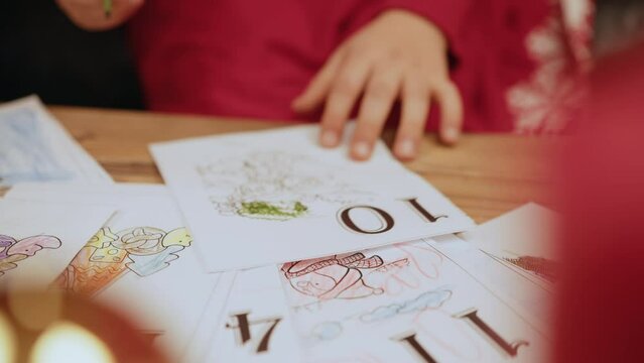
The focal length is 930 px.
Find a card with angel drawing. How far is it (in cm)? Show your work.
Pixel: (296, 199)
Opposite edges: (166, 180), (472, 223)
Size in pixels = sqrt((472 - 166)^2 + (223 - 180)^2) = 309 px
True size: about 17.0 cm
Distance from the camera = focal length * true size / size in pixels = 930 * 17.0 / 309 = 51.2 cm
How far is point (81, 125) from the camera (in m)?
0.599
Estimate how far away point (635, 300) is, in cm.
27.0
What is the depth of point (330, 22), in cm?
68.2
